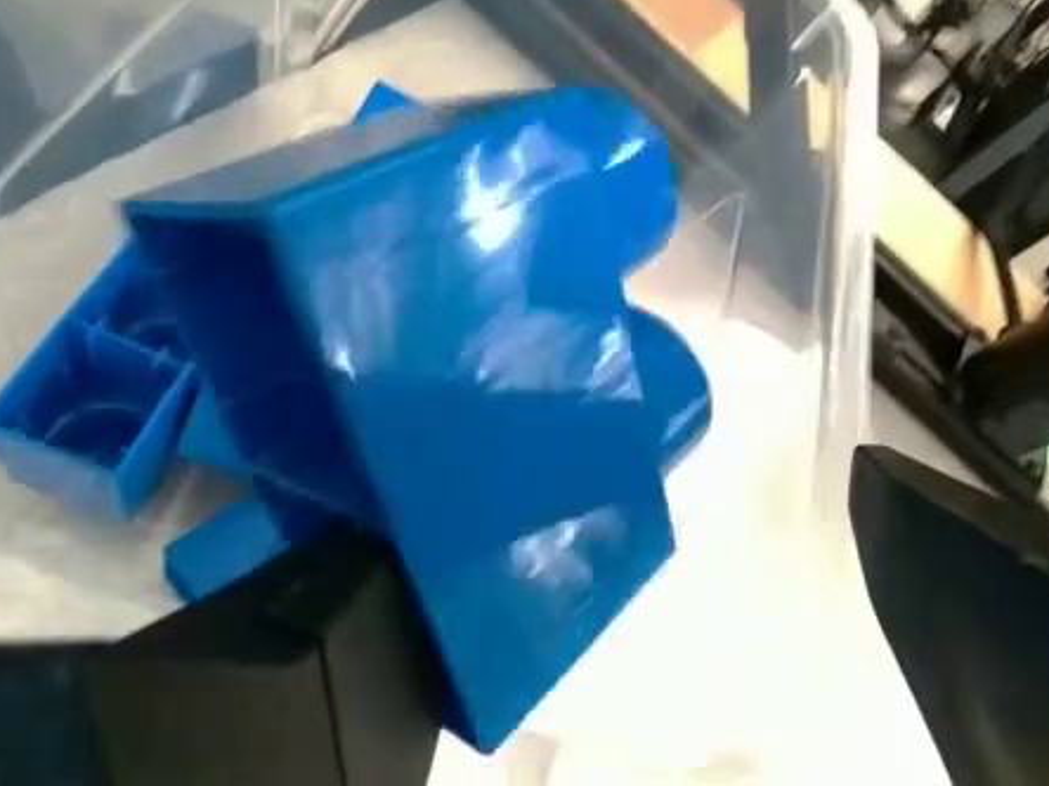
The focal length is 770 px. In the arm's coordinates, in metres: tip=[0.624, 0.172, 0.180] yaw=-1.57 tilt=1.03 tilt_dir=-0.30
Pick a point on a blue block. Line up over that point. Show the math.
Blue block: pixel (81, 421)
Going straight down, the gripper lands at: (387, 697)
Gap right in the picture ≈ -0.096 m
Gap up in the picture ≈ 0.049 m
Picture right, in the arm's axes = (cos(yaw), sin(yaw)) = (cos(-1.57), sin(-1.57)) = (0.001, -1.000)
Picture up, in the arm's axes = (-sin(yaw), cos(yaw)) = (1.000, 0.001)
Move = gap right · picture right + gap up · picture up = -0.096 · (0.001, -1.000) + 0.049 · (1.000, 0.001) = (0.049, 0.096) m
Target = tip + move = (0.624, 0.172) + (0.049, 0.096) = (0.673, 0.268) m
Distance to move = √(0.049² + 0.096²) = 0.108 m
Lined up before moving (within 0.02 m)? 0.108 ≥ 0.02, so no
